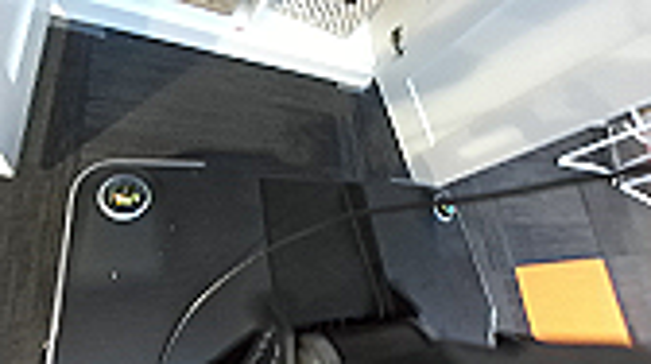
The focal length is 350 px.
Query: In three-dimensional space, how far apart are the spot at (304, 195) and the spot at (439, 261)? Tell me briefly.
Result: The distance from the spot at (304, 195) to the spot at (439, 261) is 26.9 cm.
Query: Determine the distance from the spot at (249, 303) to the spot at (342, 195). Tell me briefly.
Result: Straight-line distance, the spot at (249, 303) to the spot at (342, 195): 27.7 cm.
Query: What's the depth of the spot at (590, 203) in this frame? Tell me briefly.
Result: Seen from the camera, the spot at (590, 203) lies at a depth of 148.3 cm.
